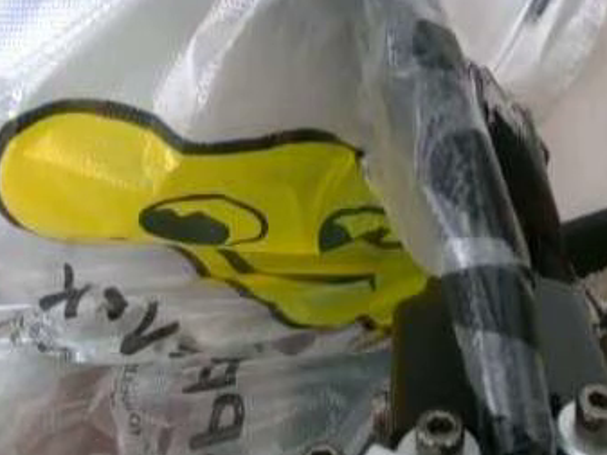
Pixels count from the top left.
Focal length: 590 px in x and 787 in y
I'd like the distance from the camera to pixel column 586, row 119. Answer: 41.2 cm
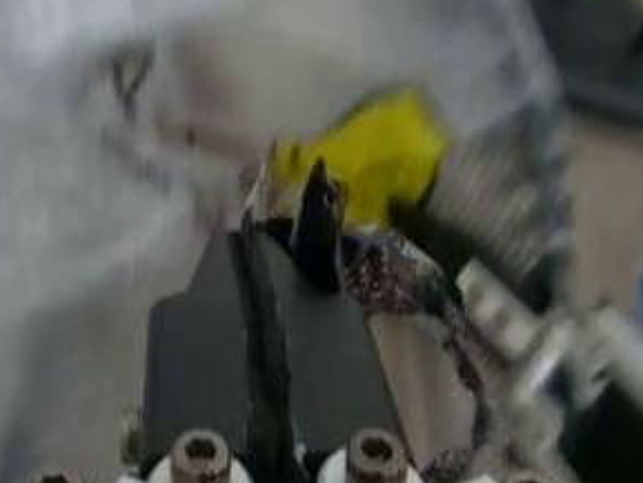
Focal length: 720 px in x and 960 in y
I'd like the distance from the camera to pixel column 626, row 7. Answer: 139.6 cm
